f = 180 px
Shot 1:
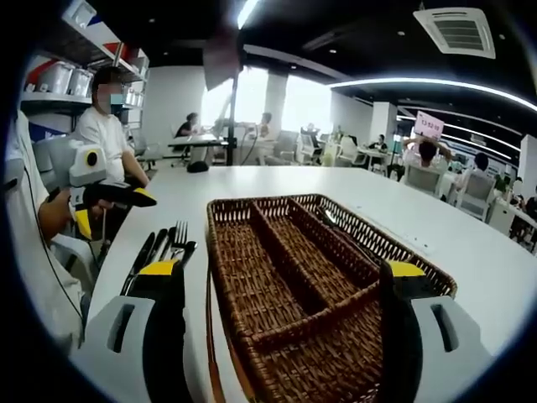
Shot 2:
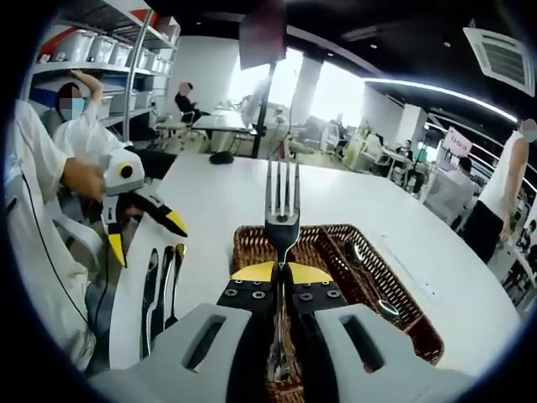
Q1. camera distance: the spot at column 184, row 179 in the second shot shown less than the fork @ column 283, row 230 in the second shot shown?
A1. no

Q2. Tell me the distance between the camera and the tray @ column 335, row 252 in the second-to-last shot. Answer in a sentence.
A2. Along the camera's viewing axis, the tray @ column 335, row 252 in the second-to-last shot is 248 mm out.

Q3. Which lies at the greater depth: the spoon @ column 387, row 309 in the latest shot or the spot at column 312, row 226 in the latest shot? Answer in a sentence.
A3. Between the spot at column 312, row 226 in the latest shot and the spoon @ column 387, row 309 in the latest shot, the one that lies farther from the camera is the spot at column 312, row 226 in the latest shot.

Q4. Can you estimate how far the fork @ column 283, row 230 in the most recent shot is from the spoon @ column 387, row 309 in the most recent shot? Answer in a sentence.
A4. Between the spoon @ column 387, row 309 in the most recent shot and the fork @ column 283, row 230 in the most recent shot, the distance is 238 mm.

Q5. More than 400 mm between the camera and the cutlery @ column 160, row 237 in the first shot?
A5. no

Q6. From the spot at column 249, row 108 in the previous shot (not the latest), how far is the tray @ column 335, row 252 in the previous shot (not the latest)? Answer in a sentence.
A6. The distance separating the spot at column 249, row 108 in the previous shot (not the latest) and the tray @ column 335, row 252 in the previous shot (not the latest) is roughly 4416 mm.

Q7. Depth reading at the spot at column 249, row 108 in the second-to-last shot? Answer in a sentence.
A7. From the lens, the spot at column 249, row 108 in the second-to-last shot is about 4078 mm away.

